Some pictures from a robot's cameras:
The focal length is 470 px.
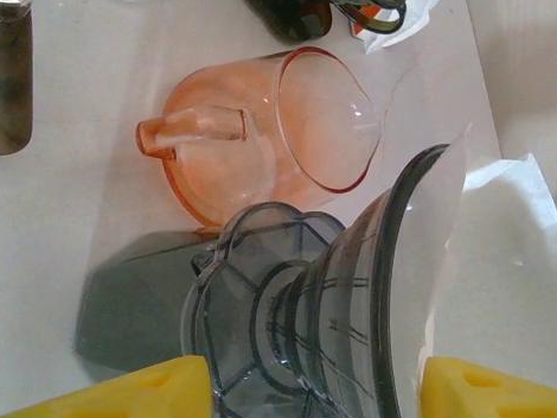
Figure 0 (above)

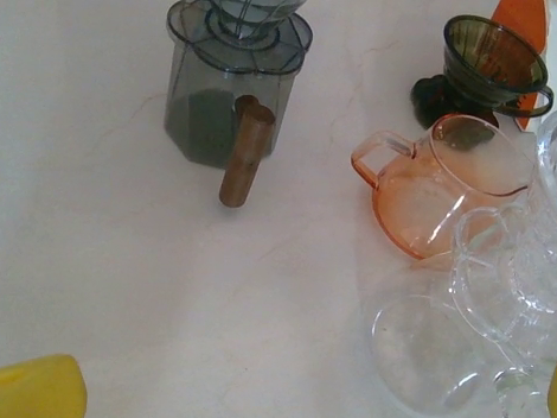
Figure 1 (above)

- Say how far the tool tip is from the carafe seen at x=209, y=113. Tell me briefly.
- Looks like 10.1 inches.
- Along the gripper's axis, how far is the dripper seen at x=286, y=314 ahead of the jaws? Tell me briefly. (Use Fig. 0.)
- About 2.1 inches along the axis.
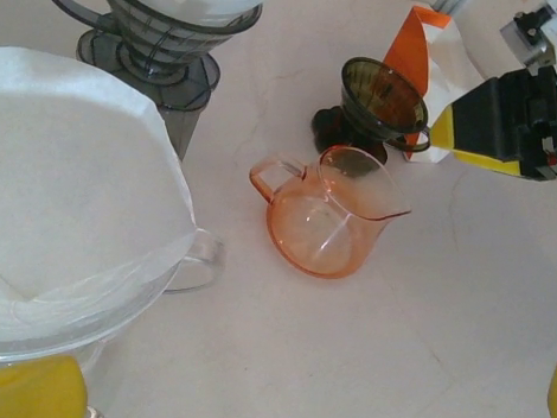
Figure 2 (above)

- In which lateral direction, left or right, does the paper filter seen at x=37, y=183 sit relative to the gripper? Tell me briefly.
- Left, I think.
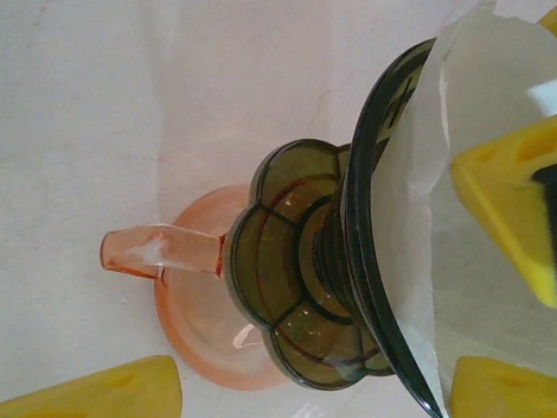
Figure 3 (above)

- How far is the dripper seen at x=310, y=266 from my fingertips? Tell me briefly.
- My estimate: 3.0 inches.
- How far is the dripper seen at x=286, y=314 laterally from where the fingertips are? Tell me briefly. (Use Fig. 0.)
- About 0.4 inches to the left.
